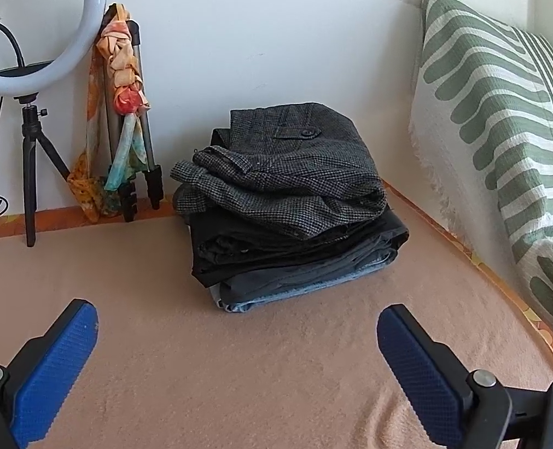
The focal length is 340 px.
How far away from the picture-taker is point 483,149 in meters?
0.488

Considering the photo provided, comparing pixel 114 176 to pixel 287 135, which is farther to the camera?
pixel 287 135

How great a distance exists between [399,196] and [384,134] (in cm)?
14.0

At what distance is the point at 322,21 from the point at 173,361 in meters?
0.546

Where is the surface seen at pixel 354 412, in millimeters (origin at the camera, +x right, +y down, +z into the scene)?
(73, 163, 259)

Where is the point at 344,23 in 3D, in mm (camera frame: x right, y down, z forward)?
(129, -349, 513)

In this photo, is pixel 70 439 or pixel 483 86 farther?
pixel 483 86

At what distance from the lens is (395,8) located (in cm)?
52.4

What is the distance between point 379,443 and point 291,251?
20.4 centimetres

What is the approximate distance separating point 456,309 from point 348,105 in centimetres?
40.7

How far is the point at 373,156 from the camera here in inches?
26.74

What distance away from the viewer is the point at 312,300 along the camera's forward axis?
0.377 m

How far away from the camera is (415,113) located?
0.577 metres

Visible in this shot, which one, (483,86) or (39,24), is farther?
(483,86)

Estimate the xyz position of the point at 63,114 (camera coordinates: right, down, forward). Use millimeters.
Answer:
(-325, -171, 429)

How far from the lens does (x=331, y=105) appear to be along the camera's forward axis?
58.6 centimetres

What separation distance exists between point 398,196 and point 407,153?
0.153m

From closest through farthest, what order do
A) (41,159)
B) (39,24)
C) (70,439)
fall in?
(70,439) < (39,24) < (41,159)

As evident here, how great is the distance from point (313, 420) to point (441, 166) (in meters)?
0.468

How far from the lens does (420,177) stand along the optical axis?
0.713m

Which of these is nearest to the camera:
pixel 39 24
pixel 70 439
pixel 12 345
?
pixel 70 439

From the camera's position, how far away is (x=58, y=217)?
477 mm

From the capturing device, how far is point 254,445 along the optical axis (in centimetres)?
22.8
